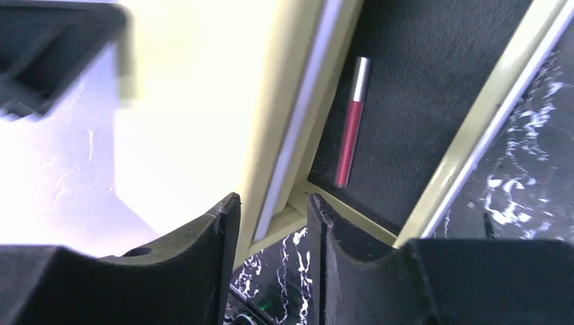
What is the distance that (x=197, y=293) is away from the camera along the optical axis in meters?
0.074

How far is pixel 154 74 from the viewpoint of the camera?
0.203 metres

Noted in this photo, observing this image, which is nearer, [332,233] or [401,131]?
[332,233]

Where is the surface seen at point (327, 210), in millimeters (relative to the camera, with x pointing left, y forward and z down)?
(-16, 115, 18)

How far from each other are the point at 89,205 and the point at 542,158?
2.214 feet

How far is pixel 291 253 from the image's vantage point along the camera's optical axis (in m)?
0.440

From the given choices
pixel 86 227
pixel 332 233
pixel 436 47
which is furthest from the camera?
pixel 86 227

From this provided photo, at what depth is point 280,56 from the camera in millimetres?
158

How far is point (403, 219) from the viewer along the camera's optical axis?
11.66 inches

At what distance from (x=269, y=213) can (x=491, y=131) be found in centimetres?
17.0

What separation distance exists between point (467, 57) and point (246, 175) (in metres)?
0.201

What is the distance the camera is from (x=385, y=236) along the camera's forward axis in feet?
0.993

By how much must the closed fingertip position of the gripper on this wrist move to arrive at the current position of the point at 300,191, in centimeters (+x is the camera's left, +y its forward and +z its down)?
(-2.3, 18.3, 1.1)

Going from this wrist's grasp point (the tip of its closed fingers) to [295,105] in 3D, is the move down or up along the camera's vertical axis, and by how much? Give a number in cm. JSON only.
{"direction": "up", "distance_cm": 5.7}

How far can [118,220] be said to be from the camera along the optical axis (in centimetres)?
61.1

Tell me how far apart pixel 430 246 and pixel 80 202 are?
25.92 inches

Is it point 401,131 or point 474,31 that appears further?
point 401,131

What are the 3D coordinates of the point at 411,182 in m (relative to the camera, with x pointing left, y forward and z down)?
(-0.120, 0.285, 0.016)

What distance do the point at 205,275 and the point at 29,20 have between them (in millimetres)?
188

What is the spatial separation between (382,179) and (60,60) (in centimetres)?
27.6

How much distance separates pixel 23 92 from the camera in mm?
166

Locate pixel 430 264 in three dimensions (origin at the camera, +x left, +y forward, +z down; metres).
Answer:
(-0.016, 0.032, 0.011)

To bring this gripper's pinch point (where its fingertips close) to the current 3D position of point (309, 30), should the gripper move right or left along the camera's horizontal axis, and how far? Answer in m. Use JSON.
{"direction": "right", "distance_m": 0.020}

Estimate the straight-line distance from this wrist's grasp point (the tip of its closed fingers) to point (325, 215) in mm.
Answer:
47

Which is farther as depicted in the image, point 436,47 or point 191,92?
point 436,47

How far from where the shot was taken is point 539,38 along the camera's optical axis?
0.159 metres

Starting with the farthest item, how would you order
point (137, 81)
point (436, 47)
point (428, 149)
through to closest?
point (428, 149) > point (436, 47) > point (137, 81)
